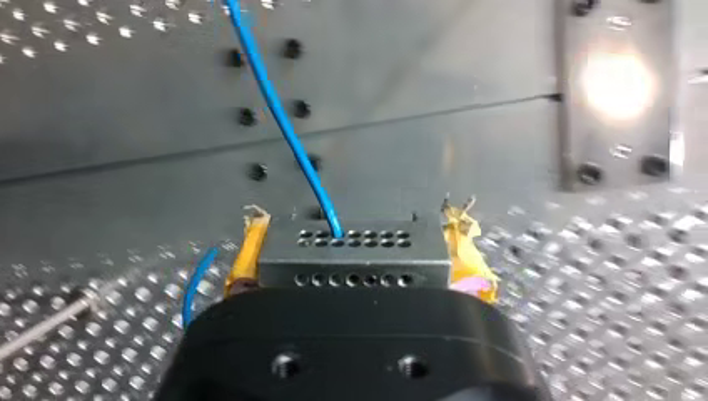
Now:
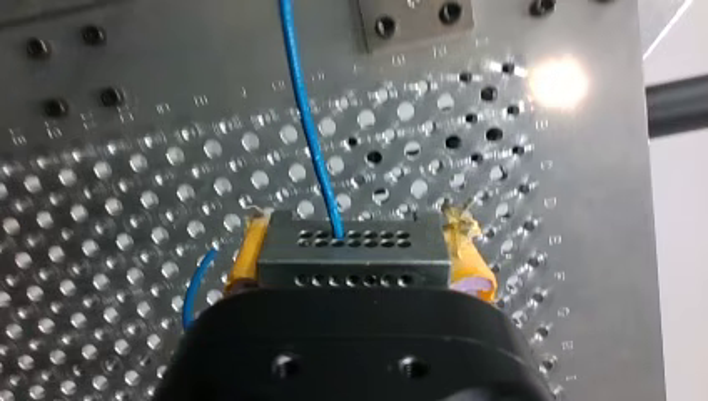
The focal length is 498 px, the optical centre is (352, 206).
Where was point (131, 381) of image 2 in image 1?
out of view
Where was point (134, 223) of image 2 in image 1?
hidden
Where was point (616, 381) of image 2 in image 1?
out of view
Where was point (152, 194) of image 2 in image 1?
hidden
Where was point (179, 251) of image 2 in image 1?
hidden
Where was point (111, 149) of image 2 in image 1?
hidden
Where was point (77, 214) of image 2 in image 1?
hidden
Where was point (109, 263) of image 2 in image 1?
hidden
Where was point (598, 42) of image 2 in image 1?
out of view
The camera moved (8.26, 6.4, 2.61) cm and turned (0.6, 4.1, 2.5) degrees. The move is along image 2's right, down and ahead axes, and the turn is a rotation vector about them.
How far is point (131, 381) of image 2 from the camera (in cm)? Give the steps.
In image 1: out of view, so can't triangulate
Estimated depth: about 29.2 cm
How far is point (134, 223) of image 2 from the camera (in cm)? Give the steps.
In image 1: hidden, so can't triangulate
Estimated depth: about 27.1 cm
